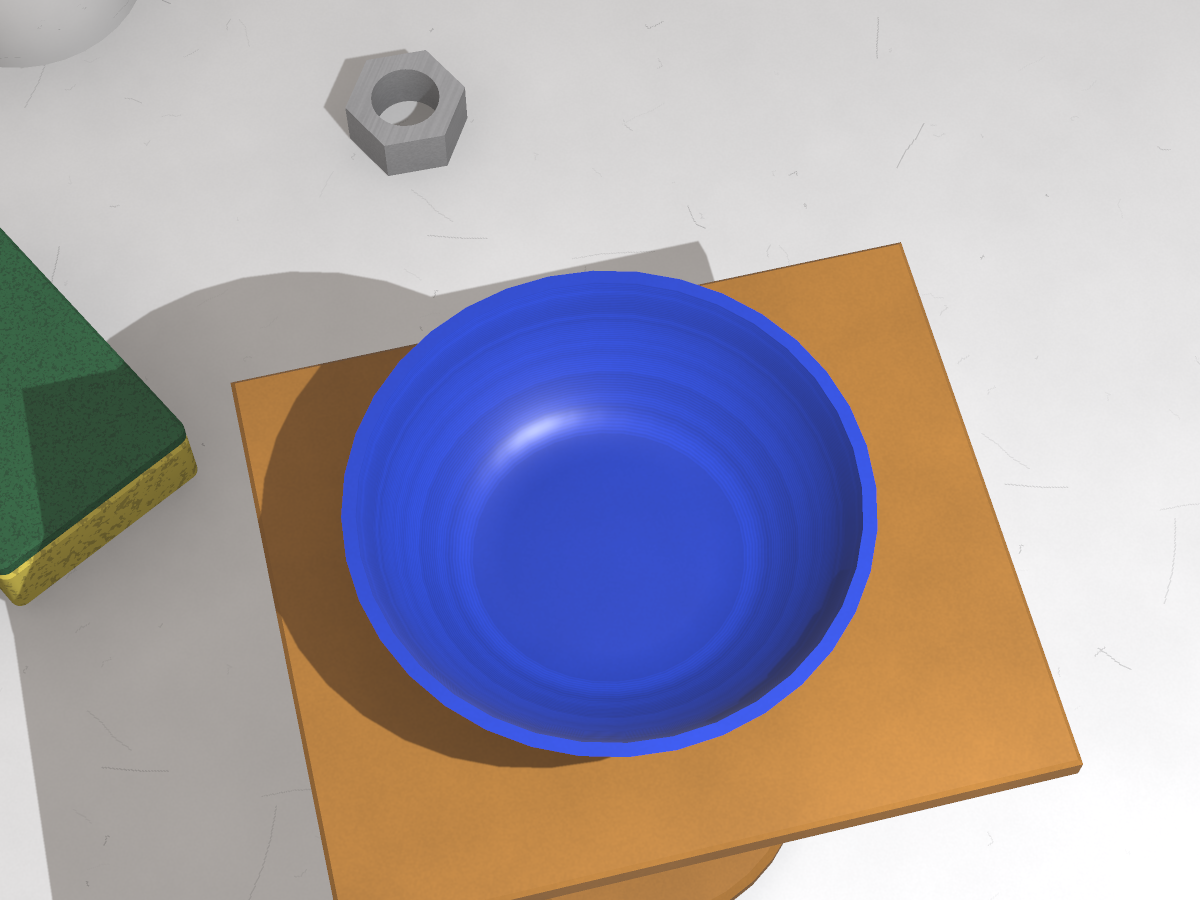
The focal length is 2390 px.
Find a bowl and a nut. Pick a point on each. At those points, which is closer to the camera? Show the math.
Bowl: at (609, 513), depth ≈ 52.9 cm
Nut: at (402, 86), depth ≈ 74.0 cm
Depths: 52.9 < 74.0
Answer: bowl
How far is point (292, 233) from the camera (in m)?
0.726
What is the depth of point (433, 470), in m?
0.523
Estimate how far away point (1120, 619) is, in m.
0.671
